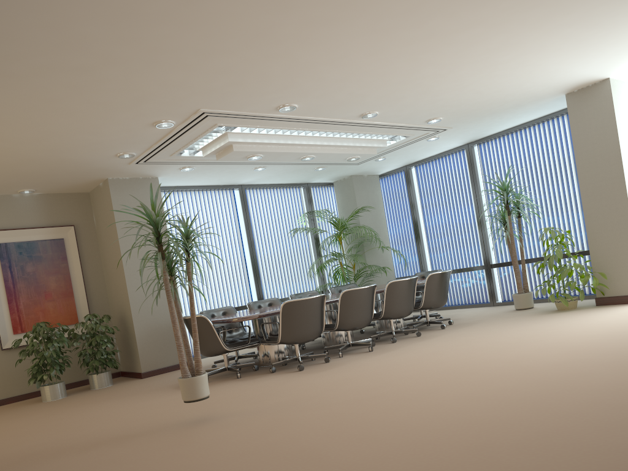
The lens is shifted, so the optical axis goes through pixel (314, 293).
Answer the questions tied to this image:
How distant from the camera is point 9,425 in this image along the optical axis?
6049 mm

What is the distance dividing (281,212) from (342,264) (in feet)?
5.27

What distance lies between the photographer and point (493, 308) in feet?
31.6

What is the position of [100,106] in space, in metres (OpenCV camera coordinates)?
(-2.07, -1.81, 5.24)

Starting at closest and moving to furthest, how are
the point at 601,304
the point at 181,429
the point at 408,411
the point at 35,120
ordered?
the point at 408,411
the point at 181,429
the point at 35,120
the point at 601,304

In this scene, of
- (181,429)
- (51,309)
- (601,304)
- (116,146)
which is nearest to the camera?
(181,429)

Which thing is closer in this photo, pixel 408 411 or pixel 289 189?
pixel 408 411

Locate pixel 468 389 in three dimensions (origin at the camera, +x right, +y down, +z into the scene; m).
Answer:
(1.20, 0.75, 4.21)

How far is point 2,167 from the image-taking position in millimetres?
6678

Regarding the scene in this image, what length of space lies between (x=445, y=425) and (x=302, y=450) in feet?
3.00

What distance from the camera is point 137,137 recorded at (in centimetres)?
639

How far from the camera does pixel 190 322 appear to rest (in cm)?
662

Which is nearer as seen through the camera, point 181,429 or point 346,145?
point 181,429

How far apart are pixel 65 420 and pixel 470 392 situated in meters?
4.22

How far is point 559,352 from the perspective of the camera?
16.5 feet

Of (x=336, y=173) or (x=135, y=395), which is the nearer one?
(x=135, y=395)

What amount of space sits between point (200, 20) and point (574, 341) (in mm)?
4472

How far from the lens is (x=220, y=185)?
32.7 ft

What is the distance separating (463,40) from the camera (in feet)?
16.8

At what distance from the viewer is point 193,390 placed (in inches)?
179

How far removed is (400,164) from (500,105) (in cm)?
329

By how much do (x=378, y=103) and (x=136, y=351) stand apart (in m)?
4.97

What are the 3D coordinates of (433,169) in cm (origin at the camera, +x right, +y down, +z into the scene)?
(239, -246, 1079)
